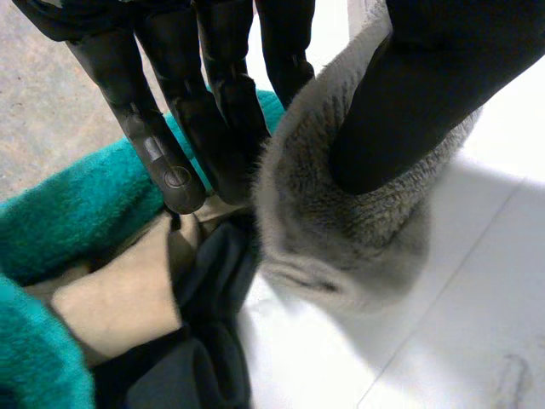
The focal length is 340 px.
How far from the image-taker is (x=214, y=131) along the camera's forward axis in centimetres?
12.8

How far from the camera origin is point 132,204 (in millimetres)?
154

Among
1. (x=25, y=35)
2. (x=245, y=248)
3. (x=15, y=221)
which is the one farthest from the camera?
(x=25, y=35)

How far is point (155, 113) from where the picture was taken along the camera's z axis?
12.5cm

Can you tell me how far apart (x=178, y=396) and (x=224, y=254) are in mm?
68

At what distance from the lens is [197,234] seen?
170 mm

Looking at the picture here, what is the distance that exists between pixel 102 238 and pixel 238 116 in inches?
3.18

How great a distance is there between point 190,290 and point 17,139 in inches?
19.38

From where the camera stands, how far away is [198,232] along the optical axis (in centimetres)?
17.3

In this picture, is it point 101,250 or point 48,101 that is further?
point 48,101

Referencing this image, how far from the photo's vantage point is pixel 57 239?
12.9 centimetres

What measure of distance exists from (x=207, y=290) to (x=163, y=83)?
3.67 inches

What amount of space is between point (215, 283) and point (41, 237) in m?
0.075

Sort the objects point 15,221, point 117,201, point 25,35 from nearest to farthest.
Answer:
1. point 15,221
2. point 117,201
3. point 25,35

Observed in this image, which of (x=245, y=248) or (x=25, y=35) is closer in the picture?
(x=245, y=248)

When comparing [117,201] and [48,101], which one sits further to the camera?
[48,101]

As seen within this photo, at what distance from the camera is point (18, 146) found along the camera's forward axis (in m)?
0.488

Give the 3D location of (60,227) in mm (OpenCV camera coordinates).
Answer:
(-83, 8, 130)

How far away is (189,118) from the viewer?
12.7 cm

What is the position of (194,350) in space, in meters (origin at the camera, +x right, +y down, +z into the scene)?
(-0.031, 0.056, 0.130)

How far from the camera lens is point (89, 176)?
0.139 meters

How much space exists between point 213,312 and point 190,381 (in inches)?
1.51

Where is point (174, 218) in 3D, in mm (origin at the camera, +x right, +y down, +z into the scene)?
(-51, 6, 175)
